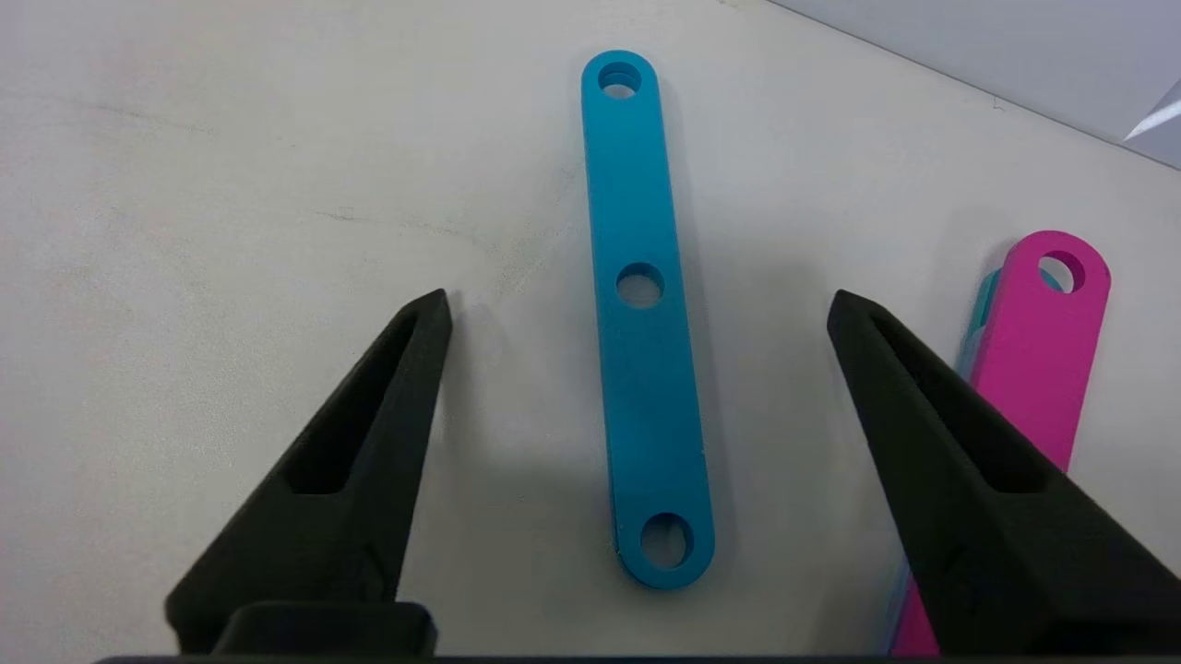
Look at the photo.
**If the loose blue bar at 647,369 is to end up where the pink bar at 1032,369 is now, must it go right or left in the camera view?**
right

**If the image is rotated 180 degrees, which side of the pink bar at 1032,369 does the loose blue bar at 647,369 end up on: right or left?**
right

